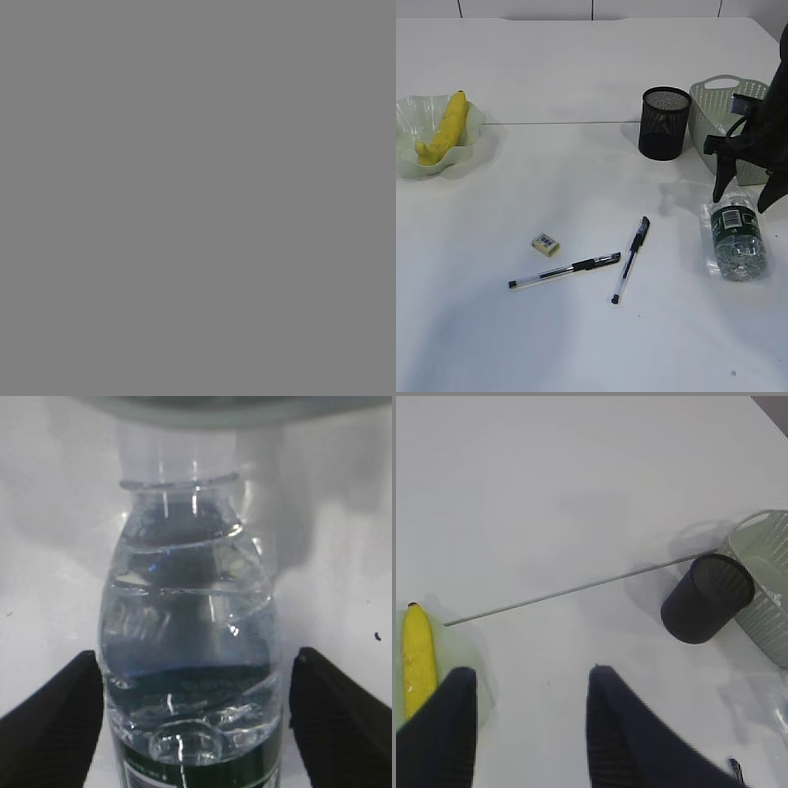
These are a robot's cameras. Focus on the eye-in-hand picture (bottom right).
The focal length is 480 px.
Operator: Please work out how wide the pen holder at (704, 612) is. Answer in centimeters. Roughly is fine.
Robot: approximately 8 cm
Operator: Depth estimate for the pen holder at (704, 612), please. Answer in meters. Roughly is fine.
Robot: approximately 0.60 m
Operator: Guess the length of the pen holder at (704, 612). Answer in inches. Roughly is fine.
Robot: approximately 5 in
